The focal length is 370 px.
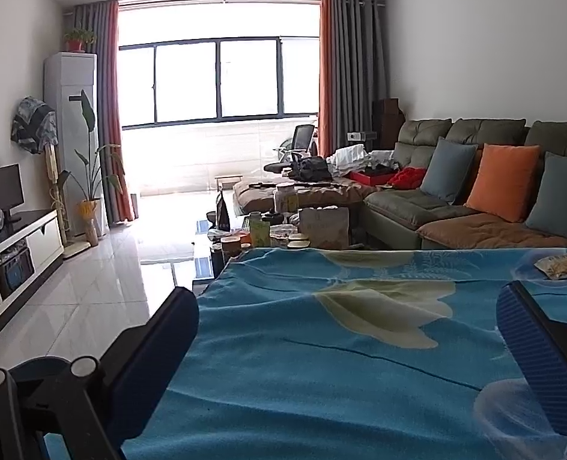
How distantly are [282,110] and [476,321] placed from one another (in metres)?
5.282

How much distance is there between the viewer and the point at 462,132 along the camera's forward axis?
233.4cm

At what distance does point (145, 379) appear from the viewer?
87 mm

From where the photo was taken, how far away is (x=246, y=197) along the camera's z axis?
259.4cm

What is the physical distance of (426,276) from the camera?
425mm

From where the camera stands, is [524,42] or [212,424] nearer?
[212,424]

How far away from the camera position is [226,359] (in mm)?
302

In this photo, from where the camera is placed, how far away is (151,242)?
3229 millimetres

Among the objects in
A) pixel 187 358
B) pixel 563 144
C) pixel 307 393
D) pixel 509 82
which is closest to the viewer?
pixel 307 393

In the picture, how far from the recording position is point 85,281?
2.371 m

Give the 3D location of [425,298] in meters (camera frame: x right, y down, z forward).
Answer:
(0.150, 0.077, 0.375)

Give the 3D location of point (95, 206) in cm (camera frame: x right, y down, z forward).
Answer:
(-181.4, -17.0, 321.9)

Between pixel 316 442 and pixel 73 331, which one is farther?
pixel 73 331

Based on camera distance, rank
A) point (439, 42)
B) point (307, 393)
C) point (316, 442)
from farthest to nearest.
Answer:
point (439, 42)
point (307, 393)
point (316, 442)

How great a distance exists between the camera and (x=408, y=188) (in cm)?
254.6

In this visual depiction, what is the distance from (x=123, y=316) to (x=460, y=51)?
3079 mm

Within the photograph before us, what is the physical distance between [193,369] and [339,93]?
3867 millimetres

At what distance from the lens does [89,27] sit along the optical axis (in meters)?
3.173

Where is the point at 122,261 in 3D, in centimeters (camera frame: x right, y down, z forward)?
(-130.7, 28.0, 279.4)

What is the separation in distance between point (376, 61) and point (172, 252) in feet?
9.626

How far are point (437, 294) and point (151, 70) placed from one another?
17.380 feet

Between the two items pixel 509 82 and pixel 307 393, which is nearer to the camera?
pixel 307 393

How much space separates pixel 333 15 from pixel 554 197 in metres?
3.167
